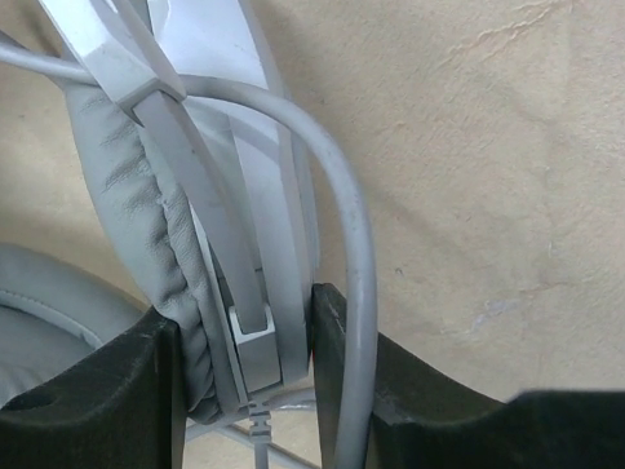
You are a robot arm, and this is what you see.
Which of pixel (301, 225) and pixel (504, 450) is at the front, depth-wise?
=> Pixel (504, 450).
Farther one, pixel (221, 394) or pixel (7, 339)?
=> Pixel (7, 339).
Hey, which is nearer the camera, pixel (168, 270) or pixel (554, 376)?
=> Pixel (168, 270).
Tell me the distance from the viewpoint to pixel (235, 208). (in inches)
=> 4.4 in.
